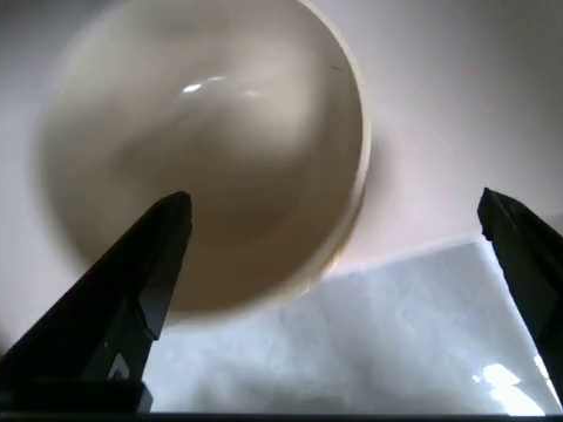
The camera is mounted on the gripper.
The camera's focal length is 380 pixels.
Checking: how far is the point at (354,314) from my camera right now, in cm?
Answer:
60.2cm.
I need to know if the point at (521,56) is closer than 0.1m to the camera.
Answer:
Nope.
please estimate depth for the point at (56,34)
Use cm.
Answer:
29.4cm.
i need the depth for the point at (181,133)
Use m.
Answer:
0.258m.
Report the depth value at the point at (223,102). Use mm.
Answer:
253mm.
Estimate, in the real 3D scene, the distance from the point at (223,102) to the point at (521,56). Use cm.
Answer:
17.7cm.
